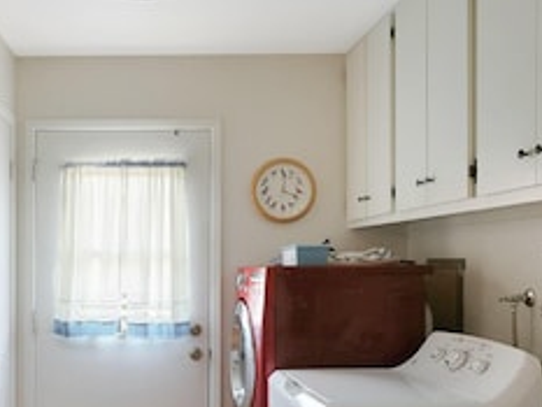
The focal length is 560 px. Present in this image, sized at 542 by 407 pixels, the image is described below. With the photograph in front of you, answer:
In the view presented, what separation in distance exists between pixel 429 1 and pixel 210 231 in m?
1.38

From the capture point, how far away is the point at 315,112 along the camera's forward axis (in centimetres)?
319

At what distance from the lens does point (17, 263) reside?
2.70 metres

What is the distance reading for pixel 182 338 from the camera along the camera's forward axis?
287cm

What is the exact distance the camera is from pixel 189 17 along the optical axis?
258 centimetres

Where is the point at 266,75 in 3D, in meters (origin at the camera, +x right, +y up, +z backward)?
(-0.08, 0.66, -3.15)

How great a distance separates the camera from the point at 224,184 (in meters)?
3.03

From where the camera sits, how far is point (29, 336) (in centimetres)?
268

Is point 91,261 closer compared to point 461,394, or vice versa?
point 461,394

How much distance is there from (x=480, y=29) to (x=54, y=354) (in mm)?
2291

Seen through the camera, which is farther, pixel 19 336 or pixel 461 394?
pixel 19 336

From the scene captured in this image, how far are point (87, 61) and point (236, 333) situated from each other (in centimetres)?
163

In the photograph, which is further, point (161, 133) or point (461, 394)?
point (161, 133)

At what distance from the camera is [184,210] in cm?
294

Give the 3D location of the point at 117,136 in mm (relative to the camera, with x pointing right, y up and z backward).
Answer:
(-842, 350, -2925)

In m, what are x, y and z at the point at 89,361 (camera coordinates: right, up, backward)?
(-0.97, -0.84, -2.75)

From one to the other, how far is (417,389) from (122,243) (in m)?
1.60

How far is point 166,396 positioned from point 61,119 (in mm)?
1564

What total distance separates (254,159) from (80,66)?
1049 millimetres

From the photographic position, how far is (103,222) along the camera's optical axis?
9.28 feet

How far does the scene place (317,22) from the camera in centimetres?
279
